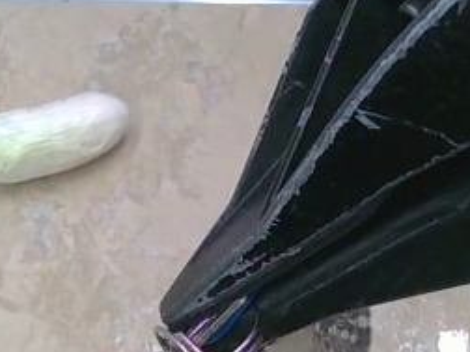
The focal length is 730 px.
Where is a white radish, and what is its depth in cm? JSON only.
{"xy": [27, 144], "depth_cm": 53.3}
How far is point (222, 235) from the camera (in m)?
0.15
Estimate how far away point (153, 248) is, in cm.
54.3
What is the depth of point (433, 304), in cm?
51.6
